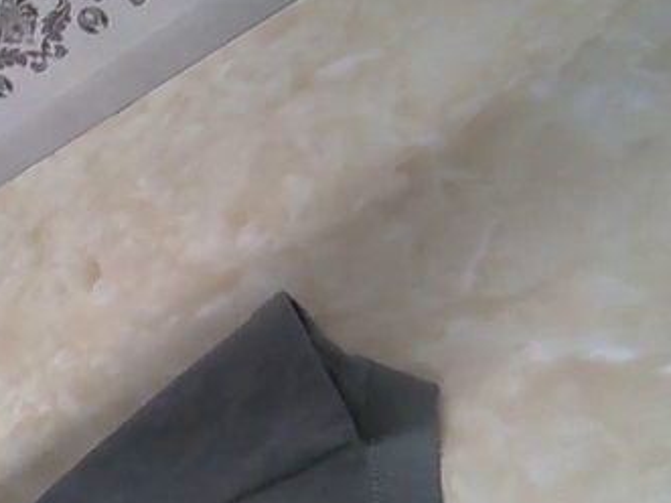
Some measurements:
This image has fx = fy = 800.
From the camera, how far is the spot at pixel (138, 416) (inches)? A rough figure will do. 13 inches
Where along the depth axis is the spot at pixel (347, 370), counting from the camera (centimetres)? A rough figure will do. 30 centimetres
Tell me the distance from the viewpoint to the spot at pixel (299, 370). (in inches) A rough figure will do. 12 inches
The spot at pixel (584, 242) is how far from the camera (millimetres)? 290 millimetres
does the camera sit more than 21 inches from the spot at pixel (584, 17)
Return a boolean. false
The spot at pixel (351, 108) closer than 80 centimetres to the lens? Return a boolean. true
